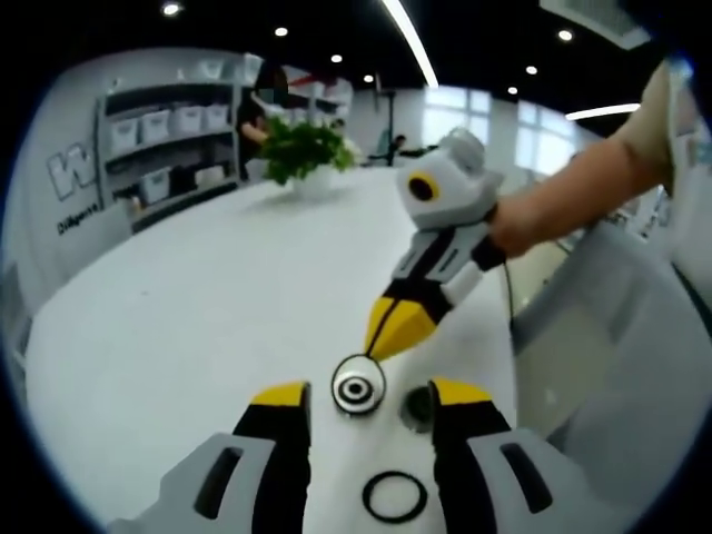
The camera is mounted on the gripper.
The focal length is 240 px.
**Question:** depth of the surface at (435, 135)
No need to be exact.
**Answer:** About 4.15 m

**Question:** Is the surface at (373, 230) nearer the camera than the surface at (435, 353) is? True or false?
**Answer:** False

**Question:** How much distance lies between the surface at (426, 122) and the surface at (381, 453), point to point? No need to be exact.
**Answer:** About 5.26 m

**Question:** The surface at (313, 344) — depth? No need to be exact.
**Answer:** About 0.25 m

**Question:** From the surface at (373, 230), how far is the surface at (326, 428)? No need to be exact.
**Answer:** About 0.45 m

